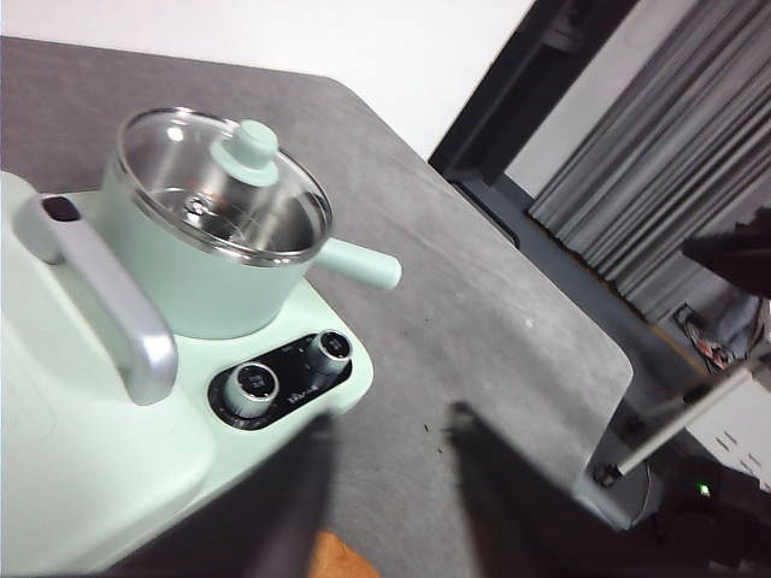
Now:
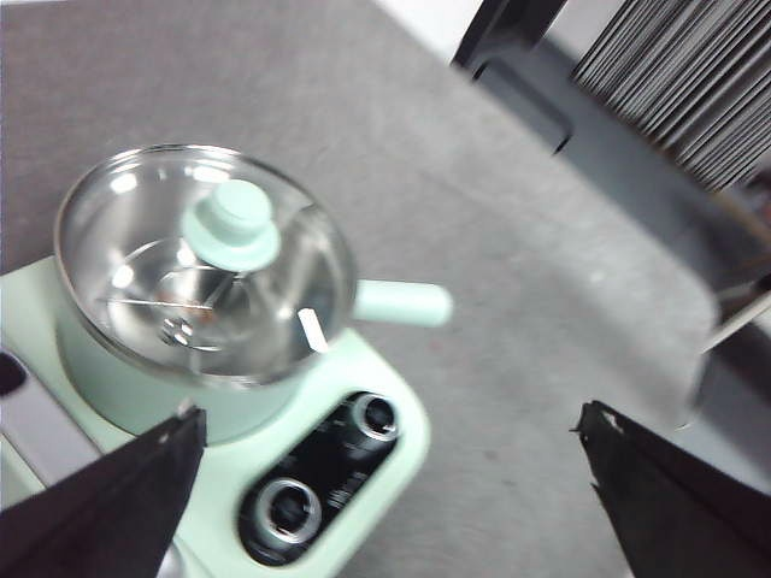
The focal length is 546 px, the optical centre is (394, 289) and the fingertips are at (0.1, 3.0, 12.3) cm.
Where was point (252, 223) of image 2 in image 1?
[265, 146]
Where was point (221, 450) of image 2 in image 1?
[205, 344]
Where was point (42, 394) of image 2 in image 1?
[92, 230]
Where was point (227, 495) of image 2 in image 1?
[205, 373]
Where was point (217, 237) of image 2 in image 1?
[237, 159]
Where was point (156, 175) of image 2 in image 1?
[193, 136]
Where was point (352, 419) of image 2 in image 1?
[313, 345]
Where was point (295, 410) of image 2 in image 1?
[268, 332]
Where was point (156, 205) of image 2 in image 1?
[188, 160]
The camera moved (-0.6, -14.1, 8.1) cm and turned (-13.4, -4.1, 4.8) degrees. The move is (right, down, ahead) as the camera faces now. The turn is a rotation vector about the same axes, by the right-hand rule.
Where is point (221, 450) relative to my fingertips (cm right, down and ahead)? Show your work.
In image 1: (205, 344)
Lens distortion: small
With the camera's turn undone = (205, 344) rotated by (13.4, 4.1, -4.8) degrees = (248, 230)
Parallax in y = 230 - 450 = -220 px
Pixels from centre = 230 - 289 = -59 px
Depth = (focal length · move down - pixels from centre · move ahead) / parallax = (546 · (-14.1) - (-59) · 8.1) / (-220) = (-7698.6 - (-477.9)) / (-220) = -7220.7 / (-220) = 32.8 cm
Right of the camera = (x - centre x) · depth / focal length = (221 - 394) · 32.8 / 546 = -10.4 cm
Down from the camera = (y - centre y) · depth / focal length = (450 - 289) · 32.8 / 546 = 9.7 cm
From the fingertips = (right, down, depth) - fingertips = (-10.4, 9.7, 32.8) - (0.1, 3.0, 12.3) = (-10.5, 6.7, 20.5) cm
Between the fingers? no
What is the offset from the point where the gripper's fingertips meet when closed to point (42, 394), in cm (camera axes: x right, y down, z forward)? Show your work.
In image 1: (92, 230)
Lens distortion: small
With the camera's turn undone = (92, 230) rotated by (13.4, 4.1, -4.8) degrees = (119, 125)
Parallax in y = 125 - 394 = -269 px
Pixels from centre = 125 - 289 = -164 px
Depth = (focal length · move down - pixels from centre · move ahead) / parallax = (546 · (-14.1) - (-164) · 8.1) / (-269) = (-7698.6 - (-1328.4)) / (-269) = -6370.2 / (-269) = 23.7 cm
Right of the camera = (x - centre x) · depth / focal length = (42 - 394) · 23.7 / 546 = -15.3 cm
Down from the camera = (y - centre y) · depth / focal length = (394 - 289) · 23.7 / 546 = 4.6 cm
From the fingertips = (right, down, depth) - fingertips = (-15.3, 4.6, 23.7) - (0.1, 3.0, 12.3) = (-15.4, 1.6, 11.4) cm
Between the fingers? no
